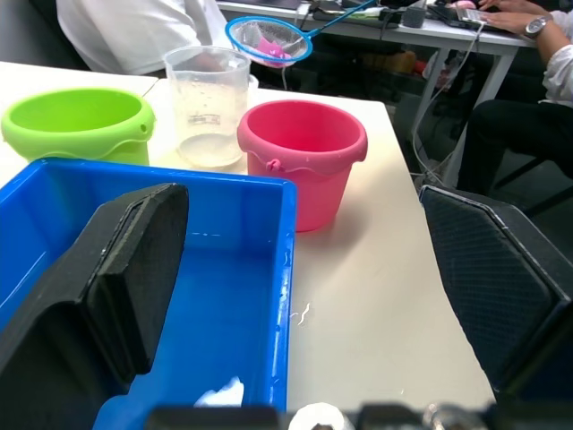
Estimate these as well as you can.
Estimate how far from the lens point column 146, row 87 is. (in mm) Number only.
585
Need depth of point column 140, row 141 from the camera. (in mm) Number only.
286
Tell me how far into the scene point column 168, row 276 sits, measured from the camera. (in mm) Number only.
80
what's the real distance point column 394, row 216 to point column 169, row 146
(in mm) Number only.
278
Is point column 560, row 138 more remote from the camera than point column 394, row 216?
yes
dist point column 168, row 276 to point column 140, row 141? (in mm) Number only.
237
